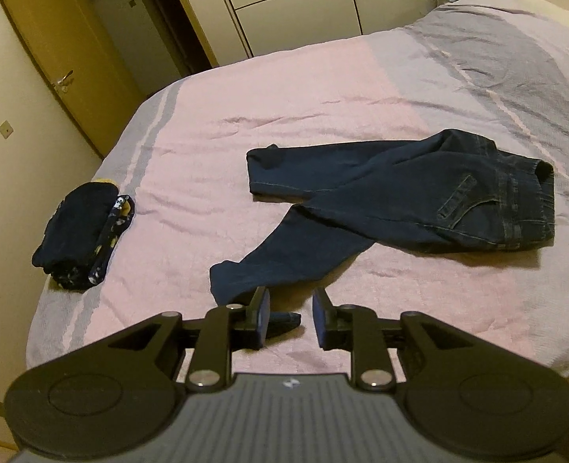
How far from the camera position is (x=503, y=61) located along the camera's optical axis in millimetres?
611

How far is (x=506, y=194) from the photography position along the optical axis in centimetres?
41.9

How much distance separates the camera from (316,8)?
1.647 m

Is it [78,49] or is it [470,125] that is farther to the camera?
[78,49]

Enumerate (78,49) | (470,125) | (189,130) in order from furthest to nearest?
(78,49)
(189,130)
(470,125)

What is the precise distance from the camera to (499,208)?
411 millimetres

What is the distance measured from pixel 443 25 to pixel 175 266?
4.049ft

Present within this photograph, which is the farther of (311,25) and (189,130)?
(311,25)

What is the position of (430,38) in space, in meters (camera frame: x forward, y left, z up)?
(0.853, -0.550, 0.736)

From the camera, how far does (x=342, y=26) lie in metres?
1.745

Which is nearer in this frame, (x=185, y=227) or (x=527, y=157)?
(x=527, y=157)

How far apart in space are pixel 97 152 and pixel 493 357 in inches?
87.54

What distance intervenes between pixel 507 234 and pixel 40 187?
1987mm

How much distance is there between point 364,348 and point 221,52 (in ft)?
7.560

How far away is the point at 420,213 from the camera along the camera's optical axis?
46.5cm

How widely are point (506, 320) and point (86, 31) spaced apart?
2.736 m

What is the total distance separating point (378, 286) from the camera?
1.417 ft

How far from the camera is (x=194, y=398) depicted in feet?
0.187

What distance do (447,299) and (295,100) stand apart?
0.723 m

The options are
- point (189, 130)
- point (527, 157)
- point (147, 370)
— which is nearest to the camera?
point (147, 370)

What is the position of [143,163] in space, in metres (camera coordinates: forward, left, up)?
(0.925, 0.488, 0.235)

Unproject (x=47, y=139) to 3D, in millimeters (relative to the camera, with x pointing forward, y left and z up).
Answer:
(1310, 1452, 560)

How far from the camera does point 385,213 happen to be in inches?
19.60
